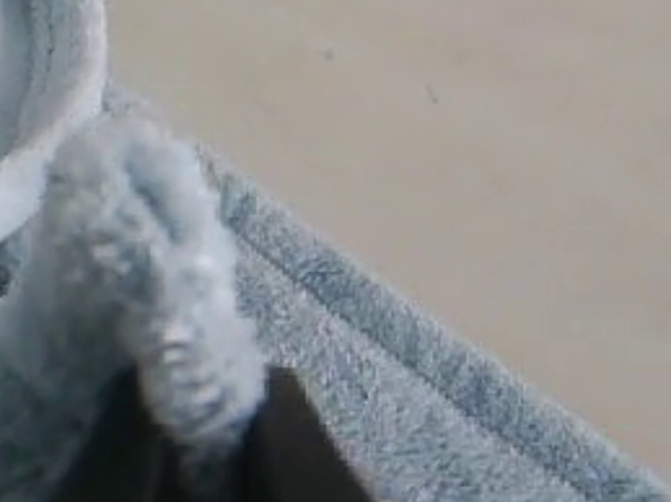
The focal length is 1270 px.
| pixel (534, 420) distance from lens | 38.2cm |
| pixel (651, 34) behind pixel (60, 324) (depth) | 35.2cm |
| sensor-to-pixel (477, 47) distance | 45.7cm |
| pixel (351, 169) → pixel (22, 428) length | 30.0cm |
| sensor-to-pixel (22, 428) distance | 12.9cm |
